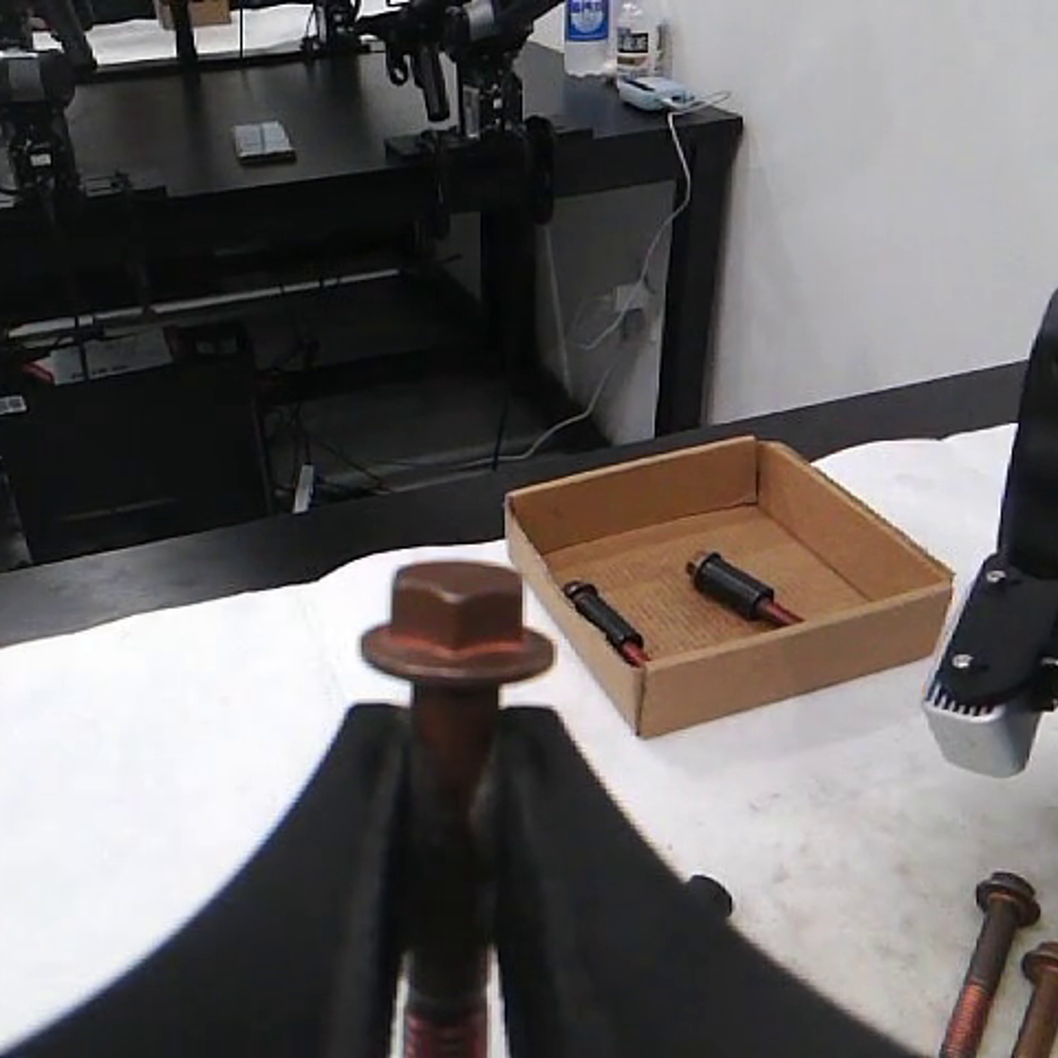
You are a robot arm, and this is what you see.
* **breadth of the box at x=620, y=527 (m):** 0.17
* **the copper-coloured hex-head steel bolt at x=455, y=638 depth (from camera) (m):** 0.10
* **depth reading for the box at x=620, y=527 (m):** 0.60
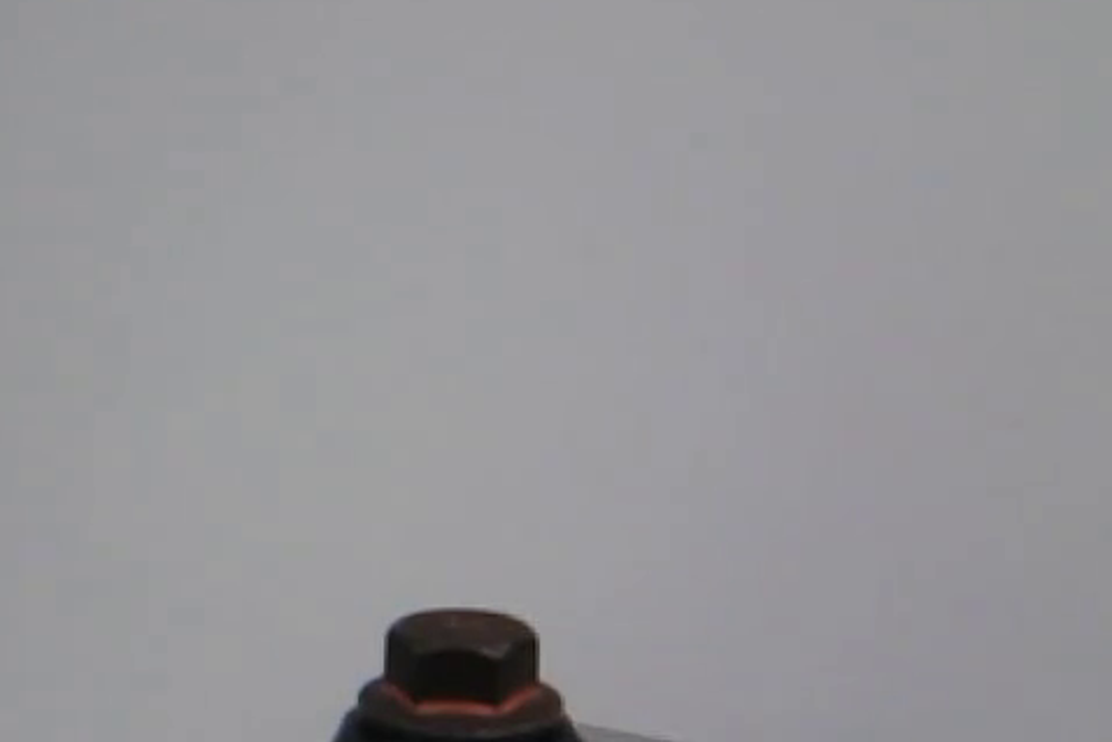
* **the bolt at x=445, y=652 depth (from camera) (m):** 0.11
